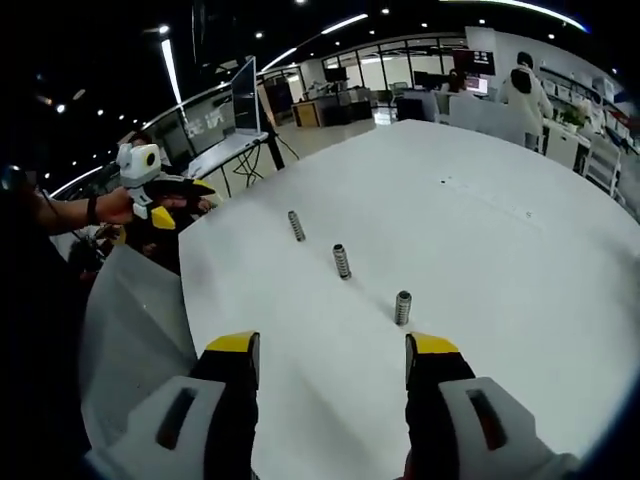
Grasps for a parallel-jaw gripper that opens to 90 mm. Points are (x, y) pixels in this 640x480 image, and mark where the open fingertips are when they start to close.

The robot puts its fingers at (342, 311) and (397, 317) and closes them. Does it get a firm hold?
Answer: No

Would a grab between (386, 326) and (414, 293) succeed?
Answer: Yes

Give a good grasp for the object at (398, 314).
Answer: [[395, 331], [408, 288]]

